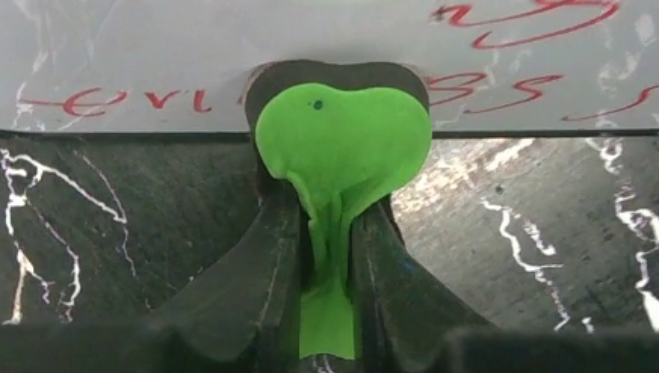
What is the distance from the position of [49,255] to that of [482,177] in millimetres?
135

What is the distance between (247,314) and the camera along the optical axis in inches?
3.21

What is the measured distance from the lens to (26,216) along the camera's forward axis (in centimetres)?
19.7

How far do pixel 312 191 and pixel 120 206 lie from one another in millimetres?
99

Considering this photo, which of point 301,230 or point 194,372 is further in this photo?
point 301,230

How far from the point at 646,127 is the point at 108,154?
0.163 m

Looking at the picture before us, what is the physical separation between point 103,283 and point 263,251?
114mm

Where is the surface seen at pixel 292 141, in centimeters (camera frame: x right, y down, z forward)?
(-0.7, -0.8, 11.6)

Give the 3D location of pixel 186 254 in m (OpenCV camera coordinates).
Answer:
(-0.043, 0.020, 0.202)

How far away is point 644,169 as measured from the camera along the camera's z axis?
0.683ft

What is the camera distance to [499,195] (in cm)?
20.6

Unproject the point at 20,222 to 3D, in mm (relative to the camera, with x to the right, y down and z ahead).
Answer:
(-93, 11, 197)

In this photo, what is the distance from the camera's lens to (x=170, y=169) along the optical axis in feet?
0.649

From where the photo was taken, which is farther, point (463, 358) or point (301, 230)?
point (301, 230)

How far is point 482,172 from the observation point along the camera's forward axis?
205mm

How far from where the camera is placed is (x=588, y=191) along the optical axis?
0.682 feet

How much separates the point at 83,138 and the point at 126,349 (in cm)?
17.1

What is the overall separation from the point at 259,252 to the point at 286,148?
0.021m

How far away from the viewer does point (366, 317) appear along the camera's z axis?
3.36 inches

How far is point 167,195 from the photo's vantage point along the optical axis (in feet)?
0.653
